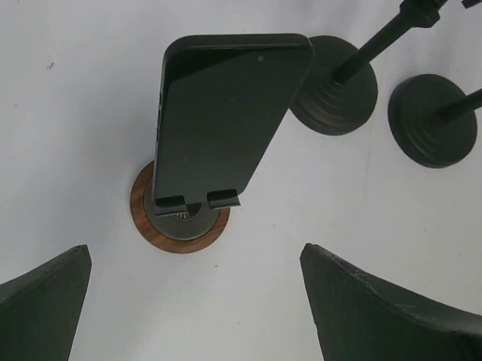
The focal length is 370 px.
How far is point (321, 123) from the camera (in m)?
0.387
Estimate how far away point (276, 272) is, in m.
0.358
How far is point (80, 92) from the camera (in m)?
0.342
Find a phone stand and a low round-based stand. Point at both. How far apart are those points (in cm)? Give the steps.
Phone stand: at (229, 88), depth ≈ 17.7 cm
Low round-based stand: at (433, 142), depth ≈ 41.1 cm
Difference across the image ≈ 25.2 cm
Depth difference = 41.1 − 17.7 = 23.4 cm
Total distance = √(difference across the image² + depth difference²) = √(25.2² + 23.4²) = 34.4 cm
